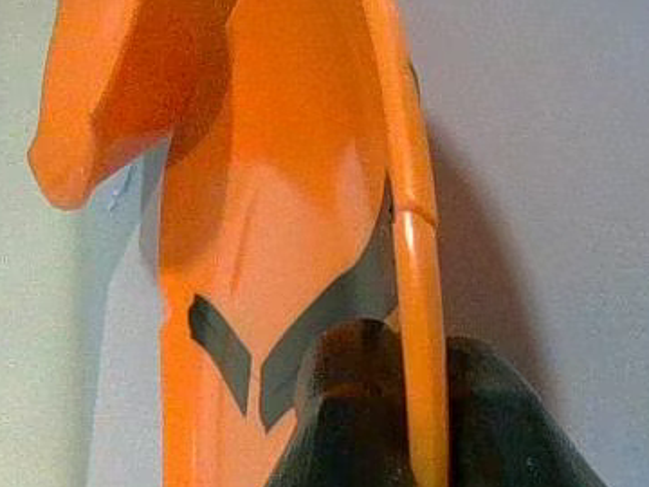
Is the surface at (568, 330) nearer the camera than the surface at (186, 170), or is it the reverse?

the surface at (568, 330)

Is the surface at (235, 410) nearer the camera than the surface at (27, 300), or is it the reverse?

the surface at (235, 410)

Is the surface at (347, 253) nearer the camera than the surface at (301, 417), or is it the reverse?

the surface at (301, 417)

